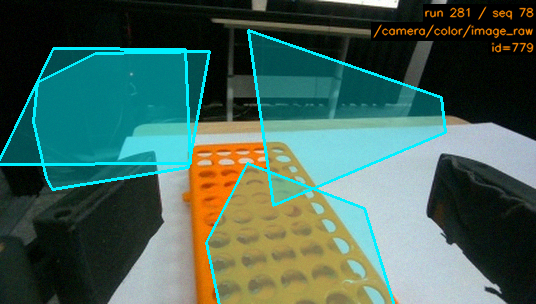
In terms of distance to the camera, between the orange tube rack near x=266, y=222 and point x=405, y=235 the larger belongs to point x=405, y=235.
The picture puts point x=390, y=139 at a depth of 20 inches.
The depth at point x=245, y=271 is 7 inches.
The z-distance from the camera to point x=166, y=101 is 75 inches.
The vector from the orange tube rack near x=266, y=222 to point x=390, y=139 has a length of 15 inches.
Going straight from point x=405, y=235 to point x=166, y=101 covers 74 inches.
